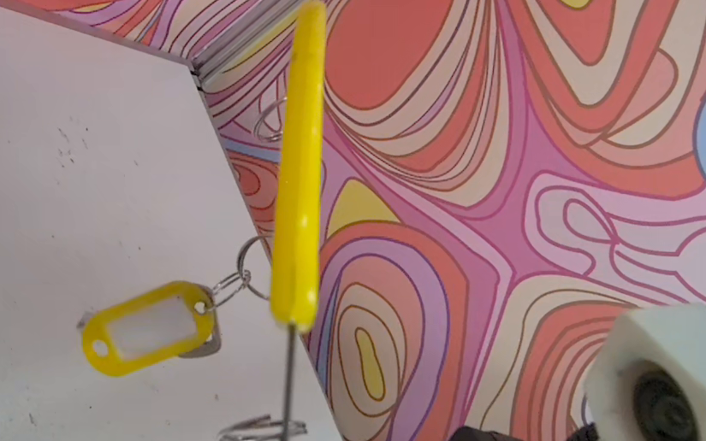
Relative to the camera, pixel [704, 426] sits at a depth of 4.9 inches.
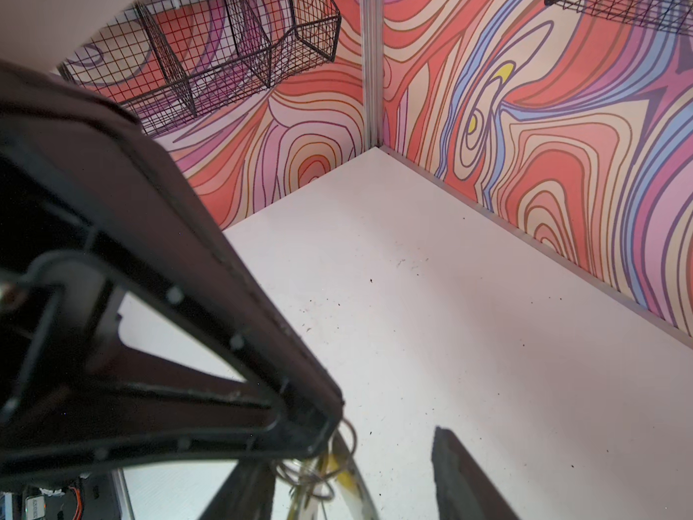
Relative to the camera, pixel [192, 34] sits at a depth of 20.7 inches.
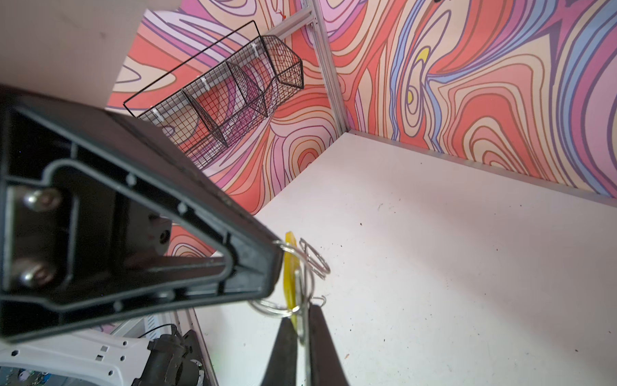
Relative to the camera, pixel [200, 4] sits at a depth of 19.7 inches.
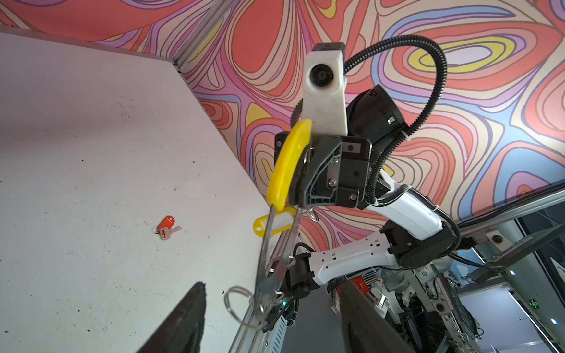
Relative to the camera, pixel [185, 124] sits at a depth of 26.0 inches.
